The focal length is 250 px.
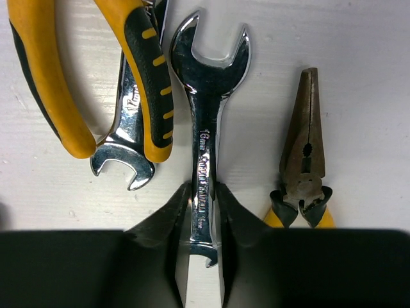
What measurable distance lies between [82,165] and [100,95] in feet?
0.148

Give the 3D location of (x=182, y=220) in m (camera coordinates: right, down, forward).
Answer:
(-0.007, 0.024, 0.090)

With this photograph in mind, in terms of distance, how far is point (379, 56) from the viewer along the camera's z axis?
100 mm

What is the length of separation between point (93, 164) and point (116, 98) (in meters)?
0.041

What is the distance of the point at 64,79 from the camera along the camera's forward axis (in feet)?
0.333

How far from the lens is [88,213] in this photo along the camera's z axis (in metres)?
0.161

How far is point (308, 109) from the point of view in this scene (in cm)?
10.6

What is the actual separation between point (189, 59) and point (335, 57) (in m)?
0.059

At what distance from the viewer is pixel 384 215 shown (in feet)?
0.522

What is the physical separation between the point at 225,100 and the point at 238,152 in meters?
0.032

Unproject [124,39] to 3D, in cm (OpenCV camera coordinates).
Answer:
(-2.5, -3.6, 8.0)

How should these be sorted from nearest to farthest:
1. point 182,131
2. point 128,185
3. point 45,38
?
point 45,38 → point 182,131 → point 128,185

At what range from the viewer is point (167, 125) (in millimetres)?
98

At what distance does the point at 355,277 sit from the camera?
0.030 meters

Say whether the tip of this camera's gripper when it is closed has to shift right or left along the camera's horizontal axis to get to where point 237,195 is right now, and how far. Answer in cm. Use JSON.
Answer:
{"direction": "right", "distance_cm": 2.0}

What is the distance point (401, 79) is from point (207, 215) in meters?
0.112

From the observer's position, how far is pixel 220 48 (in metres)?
0.099

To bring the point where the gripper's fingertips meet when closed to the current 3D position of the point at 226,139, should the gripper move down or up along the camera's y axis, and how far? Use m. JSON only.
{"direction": "up", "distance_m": 0.027}

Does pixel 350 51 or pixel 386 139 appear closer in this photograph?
pixel 350 51

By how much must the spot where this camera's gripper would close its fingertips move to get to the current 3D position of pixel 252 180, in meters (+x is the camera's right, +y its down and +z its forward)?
(0.027, -0.006, -0.008)

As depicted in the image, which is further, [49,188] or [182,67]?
[49,188]

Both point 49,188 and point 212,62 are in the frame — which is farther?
point 49,188

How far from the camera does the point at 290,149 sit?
0.118m

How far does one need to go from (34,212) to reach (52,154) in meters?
0.055

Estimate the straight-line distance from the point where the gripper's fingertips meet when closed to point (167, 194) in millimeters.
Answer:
21

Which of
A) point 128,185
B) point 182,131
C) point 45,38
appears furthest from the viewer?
point 128,185

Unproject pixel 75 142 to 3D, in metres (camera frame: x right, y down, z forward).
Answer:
(-0.055, -0.005, 0.109)
